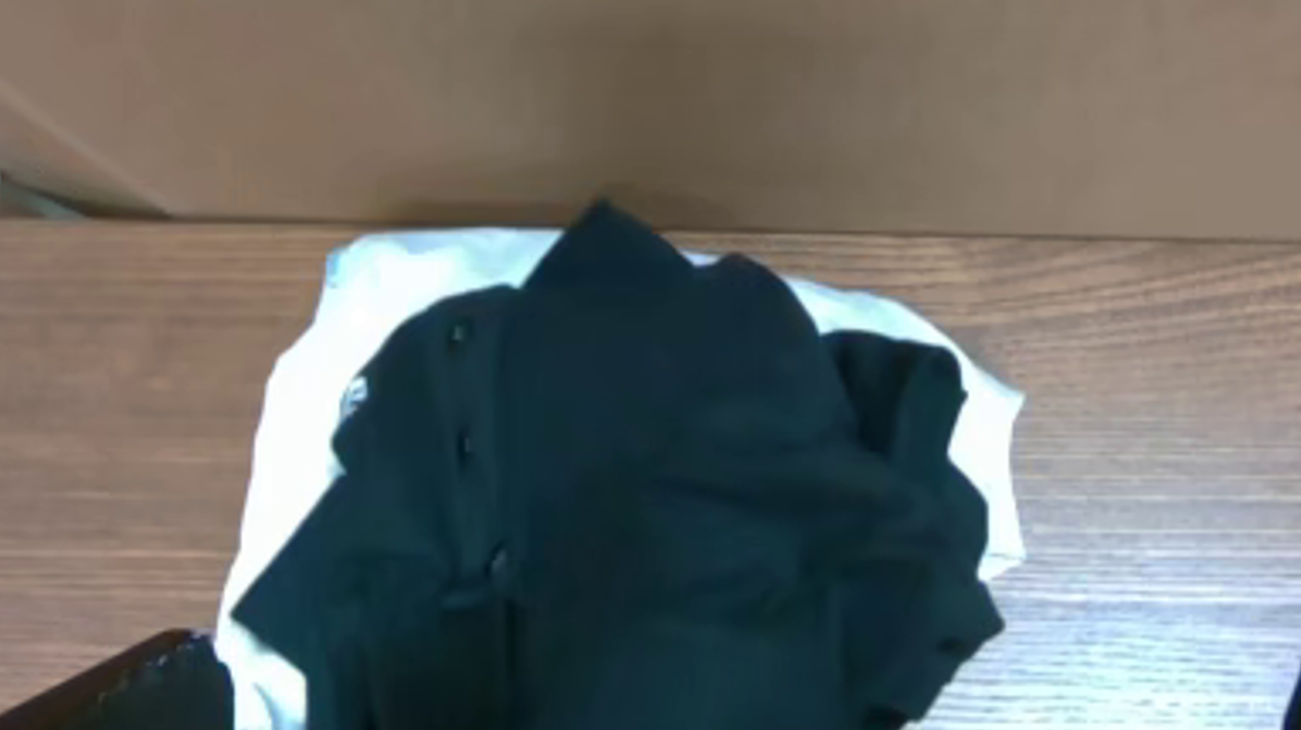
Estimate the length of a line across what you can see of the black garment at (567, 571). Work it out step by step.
Physical size: about 19.8 cm
Endpoints: (329, 489), (929, 698)
Size in pixels = sqrt((929 - 329)^2 + (698 - 489)^2) = 635 px
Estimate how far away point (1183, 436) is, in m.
0.472
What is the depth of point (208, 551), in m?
0.466
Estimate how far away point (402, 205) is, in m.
0.503
